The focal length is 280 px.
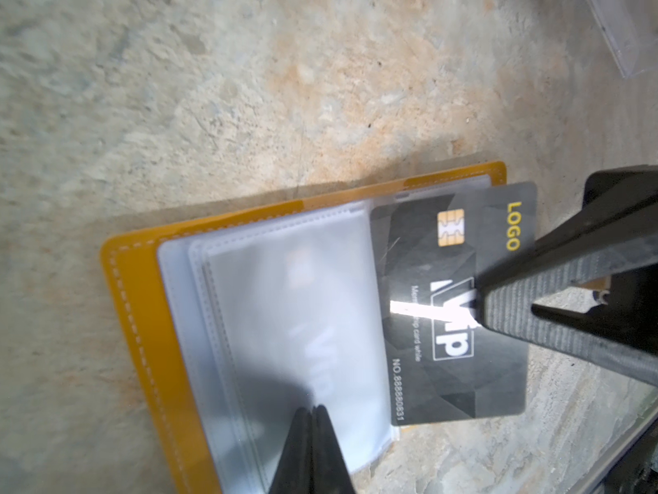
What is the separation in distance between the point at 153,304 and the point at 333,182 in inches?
2.60

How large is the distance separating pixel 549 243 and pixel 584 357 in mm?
38

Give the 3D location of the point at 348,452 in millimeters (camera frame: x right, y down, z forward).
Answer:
(8, 76, 107)

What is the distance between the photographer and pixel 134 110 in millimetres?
69

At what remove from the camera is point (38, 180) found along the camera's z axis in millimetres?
60

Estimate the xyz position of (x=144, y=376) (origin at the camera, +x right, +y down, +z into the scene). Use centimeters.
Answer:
(-5.2, 3.4, 7.3)

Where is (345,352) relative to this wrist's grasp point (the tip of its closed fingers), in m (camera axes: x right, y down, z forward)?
(0.012, -0.018, 0.009)

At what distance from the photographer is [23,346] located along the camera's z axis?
0.199 ft

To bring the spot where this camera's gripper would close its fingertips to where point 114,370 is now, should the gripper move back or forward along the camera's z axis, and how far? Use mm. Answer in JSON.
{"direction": "back", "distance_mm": 23}

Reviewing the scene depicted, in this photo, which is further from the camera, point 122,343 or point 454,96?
point 454,96

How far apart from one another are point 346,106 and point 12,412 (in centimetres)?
12.3

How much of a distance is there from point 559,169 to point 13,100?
0.232 meters

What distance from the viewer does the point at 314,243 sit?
0.092 m

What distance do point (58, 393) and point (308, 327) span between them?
2.71 inches

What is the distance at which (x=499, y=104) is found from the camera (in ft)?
0.455

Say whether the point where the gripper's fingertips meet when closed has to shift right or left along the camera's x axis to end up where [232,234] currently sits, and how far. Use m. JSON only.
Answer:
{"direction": "left", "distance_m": 0.023}

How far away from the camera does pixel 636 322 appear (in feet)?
0.336

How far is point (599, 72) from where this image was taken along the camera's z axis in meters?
0.180

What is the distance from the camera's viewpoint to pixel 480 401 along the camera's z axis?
4.42 inches

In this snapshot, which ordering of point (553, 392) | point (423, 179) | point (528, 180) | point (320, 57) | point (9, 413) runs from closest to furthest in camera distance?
1. point (9, 413)
2. point (320, 57)
3. point (423, 179)
4. point (528, 180)
5. point (553, 392)

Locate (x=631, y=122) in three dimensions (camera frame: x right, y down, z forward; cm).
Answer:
(20.8, -8.0, 20.8)

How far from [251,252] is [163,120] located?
40 mm

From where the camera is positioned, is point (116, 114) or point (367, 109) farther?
point (367, 109)

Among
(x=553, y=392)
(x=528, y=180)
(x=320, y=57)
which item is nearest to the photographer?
(x=320, y=57)

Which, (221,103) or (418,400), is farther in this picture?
(418,400)

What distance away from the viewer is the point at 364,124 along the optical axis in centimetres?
10.2

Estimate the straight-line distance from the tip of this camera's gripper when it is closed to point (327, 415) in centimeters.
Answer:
1.1
